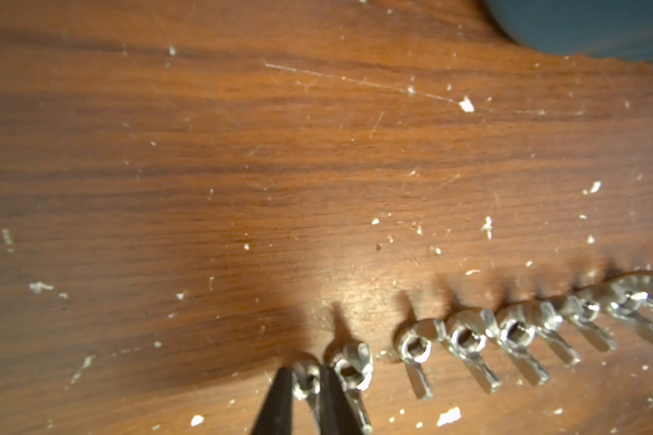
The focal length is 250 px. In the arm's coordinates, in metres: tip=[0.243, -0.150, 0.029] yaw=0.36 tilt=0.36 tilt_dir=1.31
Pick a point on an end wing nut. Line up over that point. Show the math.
End wing nut: pixel (306, 379)
Where the gripper would land: (296, 350)
Gap right in the picture ≈ 0.003 m
Gap up in the picture ≈ -0.011 m
Picture right, in the arm's axes = (cos(yaw), sin(yaw)) = (cos(0.36), sin(0.36)) = (0.936, 0.352)
Picture up, in the arm's axes = (-sin(yaw), cos(yaw)) = (-0.352, 0.936)
Move = gap right × picture right + gap up × picture up = 0.003 × (0.936, 0.352) + (-0.011) × (-0.352, 0.936) = (0.007, -0.009) m
Target = tip + move = (0.243, -0.150) + (0.007, -0.009) = (0.250, -0.159) m
Length of the move = √(0.007² + (-0.009)²) = 0.011 m
Lined up before moving (within 0.02 m)? 0.011 < 0.02, so yes
